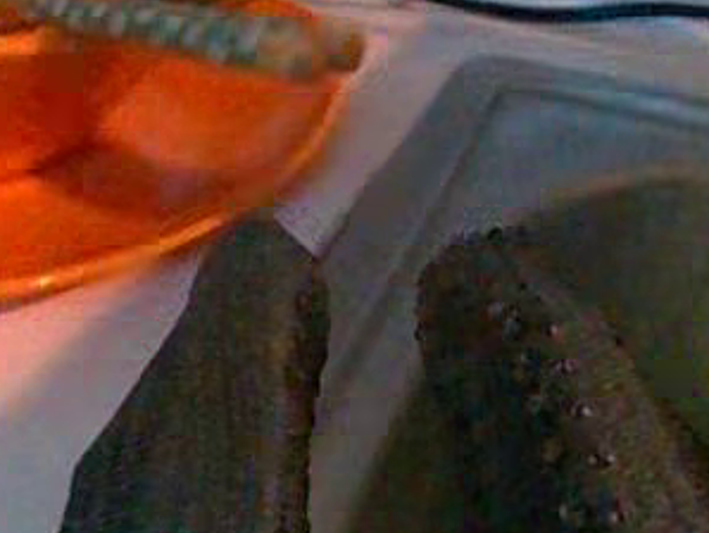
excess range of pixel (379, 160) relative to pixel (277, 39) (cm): 14.3
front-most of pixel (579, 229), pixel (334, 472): pixel (334, 472)
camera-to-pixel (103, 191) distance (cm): 24.0
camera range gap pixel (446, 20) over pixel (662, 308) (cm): 7.8
